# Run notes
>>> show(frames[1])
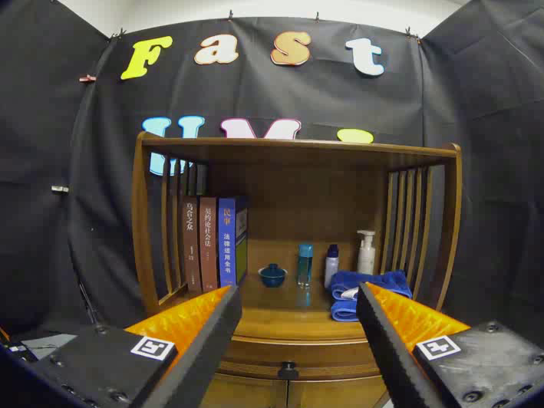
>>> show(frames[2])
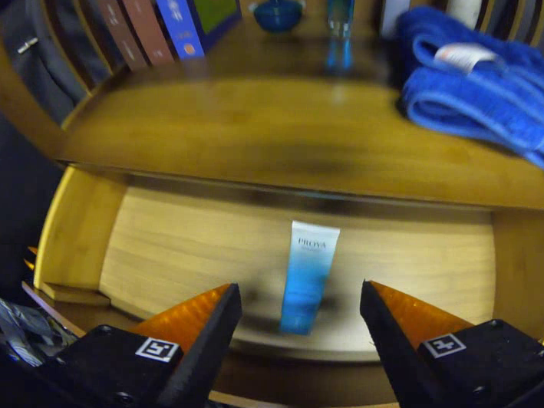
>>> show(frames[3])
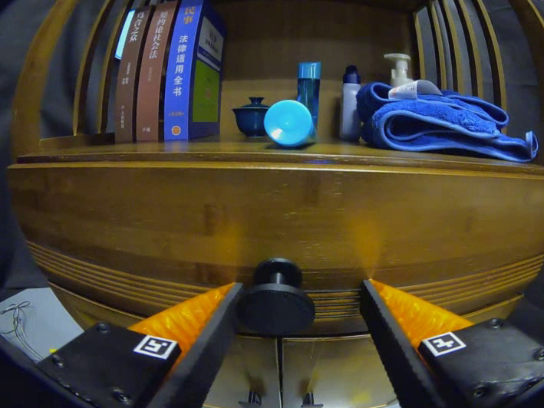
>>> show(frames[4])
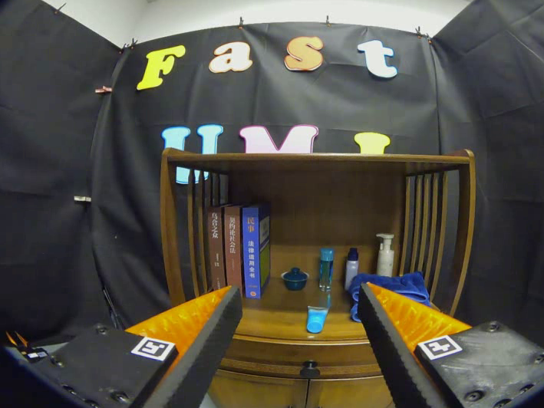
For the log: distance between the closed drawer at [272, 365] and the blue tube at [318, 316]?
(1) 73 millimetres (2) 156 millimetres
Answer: 2
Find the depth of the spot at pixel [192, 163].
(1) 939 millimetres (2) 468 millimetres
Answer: 2
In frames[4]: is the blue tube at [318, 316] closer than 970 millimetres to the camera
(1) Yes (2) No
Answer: 1
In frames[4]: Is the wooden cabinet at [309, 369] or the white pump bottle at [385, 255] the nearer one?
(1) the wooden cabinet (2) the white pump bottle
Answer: 1
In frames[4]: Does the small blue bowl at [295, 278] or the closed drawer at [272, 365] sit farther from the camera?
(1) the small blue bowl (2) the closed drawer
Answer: 1
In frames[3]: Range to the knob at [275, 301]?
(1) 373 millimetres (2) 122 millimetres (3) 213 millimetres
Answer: 2
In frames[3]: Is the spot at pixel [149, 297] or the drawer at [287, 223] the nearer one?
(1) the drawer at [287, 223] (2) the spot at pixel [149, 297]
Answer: 1
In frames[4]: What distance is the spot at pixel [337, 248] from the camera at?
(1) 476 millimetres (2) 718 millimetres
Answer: 2
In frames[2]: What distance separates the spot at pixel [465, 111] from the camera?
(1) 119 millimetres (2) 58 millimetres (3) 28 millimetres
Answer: 1
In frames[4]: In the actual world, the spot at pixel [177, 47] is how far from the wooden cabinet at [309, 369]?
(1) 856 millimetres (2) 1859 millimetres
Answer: 2
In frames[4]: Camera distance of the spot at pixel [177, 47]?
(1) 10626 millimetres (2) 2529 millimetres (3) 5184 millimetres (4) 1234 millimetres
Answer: 4
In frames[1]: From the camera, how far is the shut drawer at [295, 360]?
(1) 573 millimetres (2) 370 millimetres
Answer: 2
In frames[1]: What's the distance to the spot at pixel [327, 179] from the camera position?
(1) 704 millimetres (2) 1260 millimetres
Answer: 1
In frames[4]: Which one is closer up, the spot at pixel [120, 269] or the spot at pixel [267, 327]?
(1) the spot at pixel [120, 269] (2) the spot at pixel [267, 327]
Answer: 2
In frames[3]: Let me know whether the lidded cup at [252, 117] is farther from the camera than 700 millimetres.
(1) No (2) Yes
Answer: 1
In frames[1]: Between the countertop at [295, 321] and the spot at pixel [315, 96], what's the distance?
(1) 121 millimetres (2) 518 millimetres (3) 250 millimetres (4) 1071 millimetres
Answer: 4
